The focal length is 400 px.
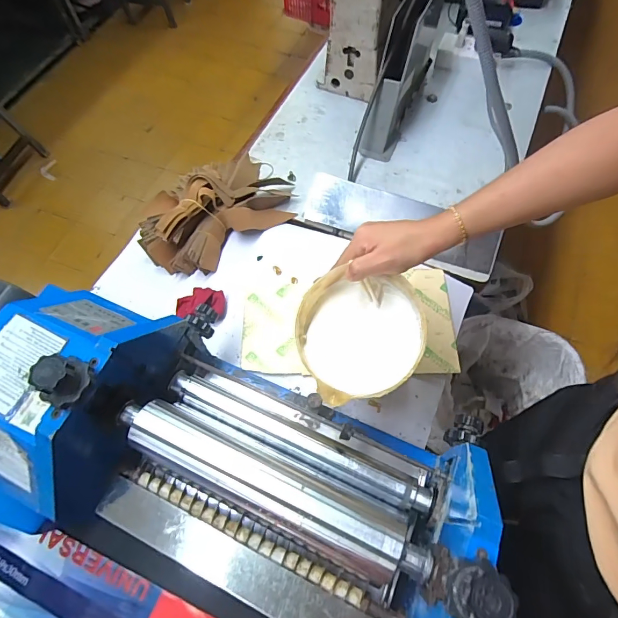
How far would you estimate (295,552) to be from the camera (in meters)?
0.391

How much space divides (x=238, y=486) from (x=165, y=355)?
0.204 meters

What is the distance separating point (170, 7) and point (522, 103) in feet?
7.226

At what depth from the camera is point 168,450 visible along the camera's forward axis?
1.207 feet

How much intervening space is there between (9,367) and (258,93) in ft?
6.125

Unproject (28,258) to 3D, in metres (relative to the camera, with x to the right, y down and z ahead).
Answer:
(-1.103, -0.199, 1.560)

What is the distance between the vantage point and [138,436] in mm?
375

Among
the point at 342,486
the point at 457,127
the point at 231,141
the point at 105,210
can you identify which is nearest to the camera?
the point at 342,486

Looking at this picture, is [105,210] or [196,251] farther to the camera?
[105,210]

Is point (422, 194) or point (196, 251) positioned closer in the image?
point (196, 251)

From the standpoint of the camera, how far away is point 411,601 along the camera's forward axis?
37.2cm

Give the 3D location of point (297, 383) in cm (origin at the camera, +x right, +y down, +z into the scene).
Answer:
(-1.7, 10.8, 57.2)

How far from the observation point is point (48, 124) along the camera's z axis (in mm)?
1795

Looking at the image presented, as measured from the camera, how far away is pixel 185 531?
15.96 inches

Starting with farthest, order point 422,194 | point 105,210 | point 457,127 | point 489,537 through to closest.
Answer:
point 105,210 → point 457,127 → point 422,194 → point 489,537

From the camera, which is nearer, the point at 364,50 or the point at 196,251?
the point at 196,251

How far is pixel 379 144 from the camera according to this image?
30.22 inches

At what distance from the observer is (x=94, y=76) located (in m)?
1.922

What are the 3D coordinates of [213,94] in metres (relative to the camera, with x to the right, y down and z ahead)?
(-0.485, -1.082, 2.008)

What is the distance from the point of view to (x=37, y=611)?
18.26 inches

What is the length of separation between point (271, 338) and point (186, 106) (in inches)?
70.13

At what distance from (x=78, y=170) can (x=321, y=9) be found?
49.57 inches

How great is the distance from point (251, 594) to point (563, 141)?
52.3 cm
